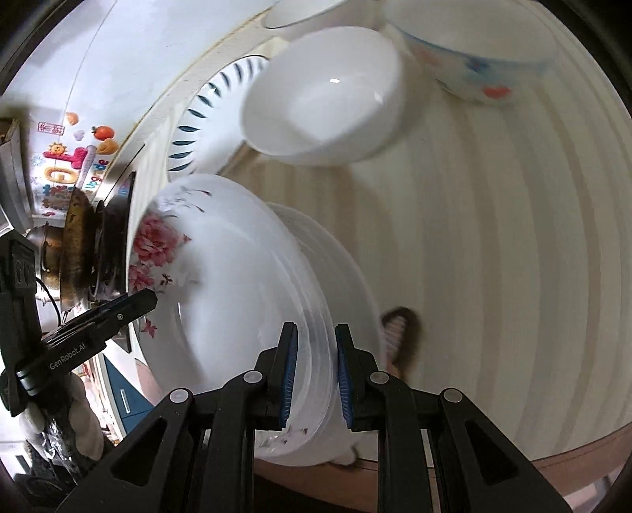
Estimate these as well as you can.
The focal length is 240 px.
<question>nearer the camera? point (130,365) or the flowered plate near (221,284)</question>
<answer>Looks like the flowered plate near (221,284).</answer>
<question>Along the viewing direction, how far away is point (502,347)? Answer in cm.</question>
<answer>Roughly 10.9 cm.</answer>
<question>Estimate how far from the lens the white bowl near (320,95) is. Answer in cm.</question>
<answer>Depth: 17.6 cm.</answer>
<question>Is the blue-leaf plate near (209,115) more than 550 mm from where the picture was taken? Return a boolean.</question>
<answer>false</answer>
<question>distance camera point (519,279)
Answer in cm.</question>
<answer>Estimated at 10.6 cm.</answer>
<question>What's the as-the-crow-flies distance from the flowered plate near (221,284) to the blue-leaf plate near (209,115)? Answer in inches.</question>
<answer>Looks like 9.8 in.</answer>
